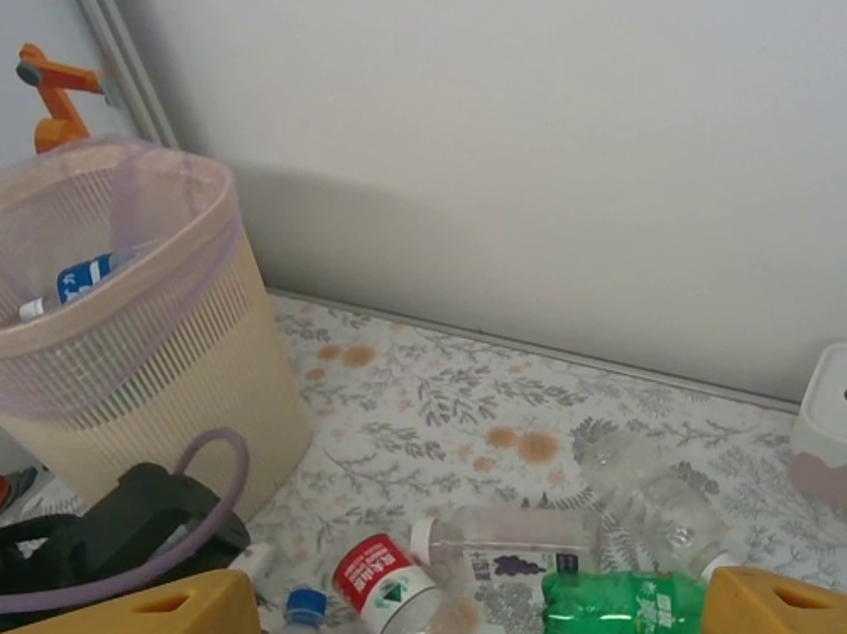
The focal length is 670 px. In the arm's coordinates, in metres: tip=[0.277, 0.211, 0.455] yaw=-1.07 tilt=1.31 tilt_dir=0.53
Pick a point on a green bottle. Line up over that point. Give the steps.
Green bottle: pixel (631, 614)
Spot straight below the gripper: below the image
Offset right in the image ~ 0.065 m
Offset up in the image ~ 0.191 m
Image right, in the arm's axes = (cos(yaw), sin(yaw)) = (cos(-1.07), sin(-1.07)) = (0.480, -0.877)
Image up, in the arm's axes = (-sin(yaw), cos(yaw)) = (0.877, 0.480)
Move = offset right * image right + offset up * image up = 0.065 * (0.480, -0.877) + 0.191 * (0.877, 0.480) = (0.199, 0.035) m
Target = tip + move = (0.277, 0.211) + (0.199, 0.035) = (0.476, 0.246) m
Length of the move = sqrt(0.199**2 + 0.035**2) = 0.202 m
Already lined up (within 0.02 m)? 0.202 >= 0.02, so no
